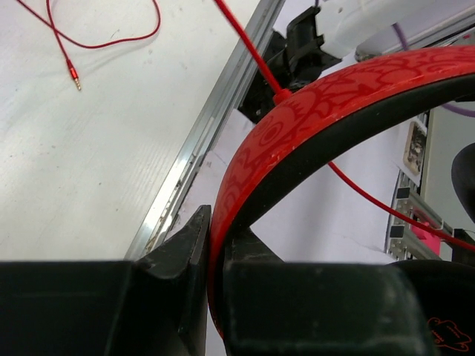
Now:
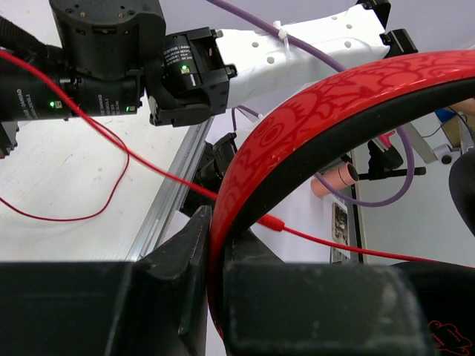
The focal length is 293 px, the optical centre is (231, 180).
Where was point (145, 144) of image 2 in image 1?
[203, 25]
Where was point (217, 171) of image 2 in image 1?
[286, 66]
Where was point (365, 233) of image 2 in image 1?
[430, 163]
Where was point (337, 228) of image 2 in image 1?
[411, 151]
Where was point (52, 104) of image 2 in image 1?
moved
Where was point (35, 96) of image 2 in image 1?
moved
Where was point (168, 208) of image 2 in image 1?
[225, 104]
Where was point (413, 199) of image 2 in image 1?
out of view
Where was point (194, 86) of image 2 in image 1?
out of view
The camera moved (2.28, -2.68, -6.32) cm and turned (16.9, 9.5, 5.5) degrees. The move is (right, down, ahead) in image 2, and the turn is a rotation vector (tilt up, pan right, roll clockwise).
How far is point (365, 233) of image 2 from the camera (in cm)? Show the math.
Same point in image 1: (430, 163)
Lens distortion: small
Without the rotation = (430, 163) rotated by (-16.9, -9.5, -5.5) degrees = (370, 233)
Parallax in x = 370 - 365 = 5 px, too small to triangulate
Depth ≈ 280.2 cm
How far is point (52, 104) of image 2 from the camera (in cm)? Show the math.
Same point in image 1: it moved, so can't triangulate
Depth ≈ 23.3 cm
